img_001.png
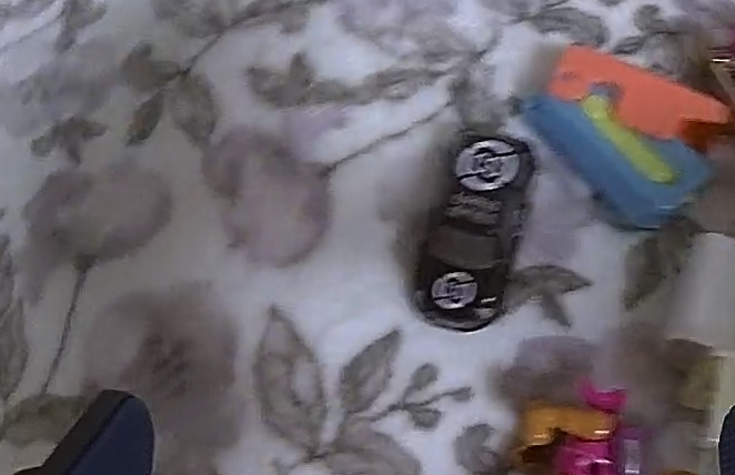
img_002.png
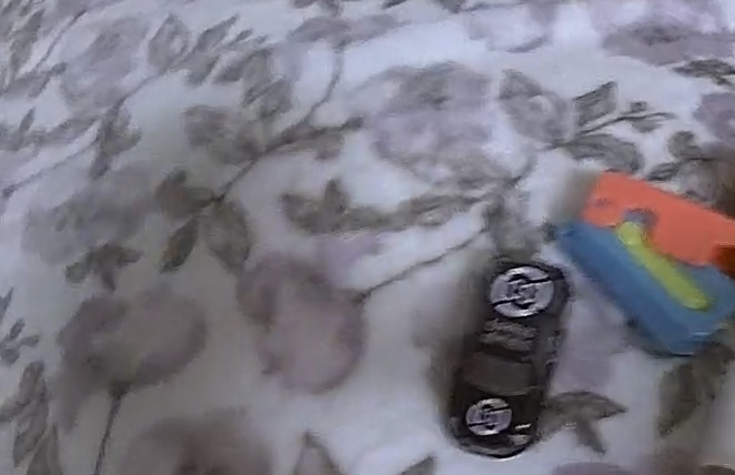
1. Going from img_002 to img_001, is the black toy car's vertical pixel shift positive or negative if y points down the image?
Negative.
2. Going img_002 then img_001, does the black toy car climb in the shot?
Yes.
